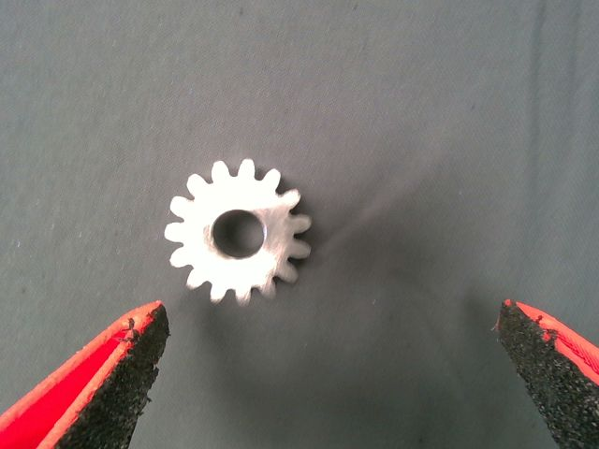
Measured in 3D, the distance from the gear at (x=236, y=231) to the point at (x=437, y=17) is 101 mm.
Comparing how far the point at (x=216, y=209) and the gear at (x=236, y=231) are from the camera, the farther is the gear at (x=236, y=231).
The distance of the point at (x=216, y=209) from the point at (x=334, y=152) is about 46 mm.
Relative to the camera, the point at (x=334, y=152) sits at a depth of 126 mm.
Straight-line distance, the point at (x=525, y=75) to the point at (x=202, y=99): 113 mm.
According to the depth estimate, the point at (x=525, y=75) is 126 mm from the camera.
